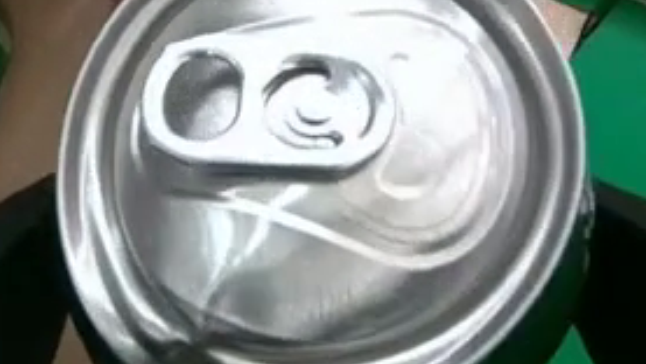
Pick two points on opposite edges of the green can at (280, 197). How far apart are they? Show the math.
Actual size ~ 5.8 cm
Edges: (57, 197), (591, 197)
Apparent size = 591 - 57 = 534 px
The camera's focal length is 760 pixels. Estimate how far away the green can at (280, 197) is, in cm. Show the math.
Distance = focal length * actual size / apparent size = 760 * 5.8 / 534 = 8.3 cm
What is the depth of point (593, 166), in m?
0.25
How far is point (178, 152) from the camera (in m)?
0.08
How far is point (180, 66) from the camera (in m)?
0.09
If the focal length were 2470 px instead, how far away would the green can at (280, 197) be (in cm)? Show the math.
Distance = focal length * actual size / apparent size = 2470 * 5.8 / 534 = 26.8 cm
